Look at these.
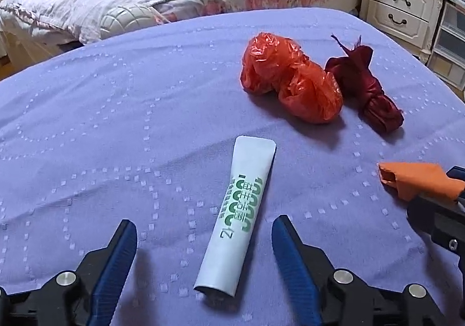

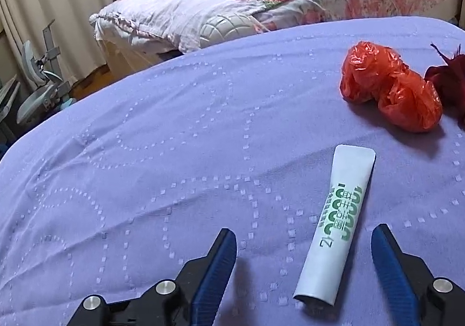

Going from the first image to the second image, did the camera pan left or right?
left
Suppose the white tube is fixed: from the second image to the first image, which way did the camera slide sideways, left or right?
right
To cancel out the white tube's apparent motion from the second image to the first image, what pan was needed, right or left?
left
